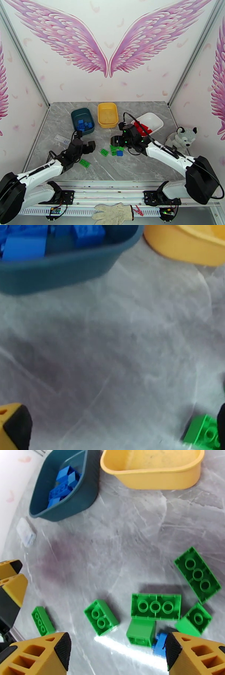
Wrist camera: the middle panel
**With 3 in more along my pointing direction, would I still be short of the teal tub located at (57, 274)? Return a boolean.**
True

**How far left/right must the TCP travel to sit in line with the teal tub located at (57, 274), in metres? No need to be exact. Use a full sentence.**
The sideways correction needed to align the end effector with the teal tub located at (57, 274) is 0.05 m to the left.

